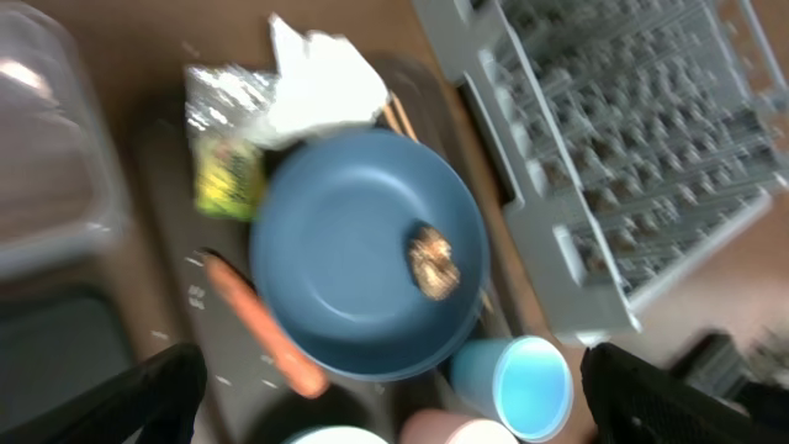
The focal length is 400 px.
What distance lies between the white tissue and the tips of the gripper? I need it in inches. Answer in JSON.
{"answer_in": 12.0}

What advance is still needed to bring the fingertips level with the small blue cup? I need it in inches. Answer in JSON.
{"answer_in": 6.8}

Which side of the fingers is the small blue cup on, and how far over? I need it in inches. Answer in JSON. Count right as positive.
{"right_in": 3.4}

